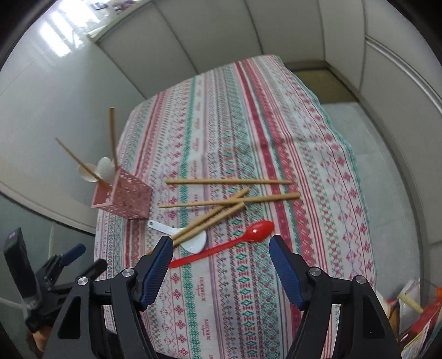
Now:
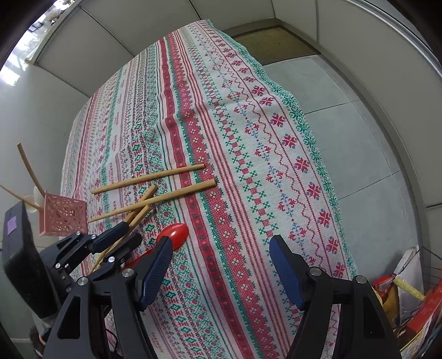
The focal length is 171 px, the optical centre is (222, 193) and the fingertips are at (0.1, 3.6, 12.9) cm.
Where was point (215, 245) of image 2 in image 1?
[294, 239]
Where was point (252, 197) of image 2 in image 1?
[323, 209]
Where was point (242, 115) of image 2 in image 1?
[319, 153]
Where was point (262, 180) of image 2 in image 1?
[330, 199]
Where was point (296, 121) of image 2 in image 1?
[351, 164]
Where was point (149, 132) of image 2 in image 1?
[242, 145]
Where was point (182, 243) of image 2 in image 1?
[266, 236]
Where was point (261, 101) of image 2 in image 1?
[332, 146]
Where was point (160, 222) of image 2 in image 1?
[248, 218]
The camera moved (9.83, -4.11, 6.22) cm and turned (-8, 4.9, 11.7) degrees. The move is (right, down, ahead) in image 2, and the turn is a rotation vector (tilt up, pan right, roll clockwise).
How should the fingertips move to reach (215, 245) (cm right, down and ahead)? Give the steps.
Same point in image 1: (294, 239)
Lens distortion: too large to triangulate
Depth by eye ≈ 17.3 cm
Right of the camera ≈ -0.6 cm
Down from the camera ≈ 5.4 cm
Offset = (right, down, depth) - fingertips = (-0.6, 5.4, 17.3) - (0.1, 3.6, 12.9) = (-0.7, 1.8, 4.4) cm
Between the fingers? no
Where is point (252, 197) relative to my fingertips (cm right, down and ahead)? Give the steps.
Same point in image 1: (323, 209)
Lens distortion: too large to triangulate
Depth by eye ≈ 16.9 cm
Right of the camera ≈ 3.1 cm
Down from the camera ≈ 0.3 cm
Offset = (right, down, depth) - fingertips = (3.1, 0.3, 16.9) - (0.1, 3.6, 12.9) = (3.0, -3.3, 4.0) cm
Between the fingers? no
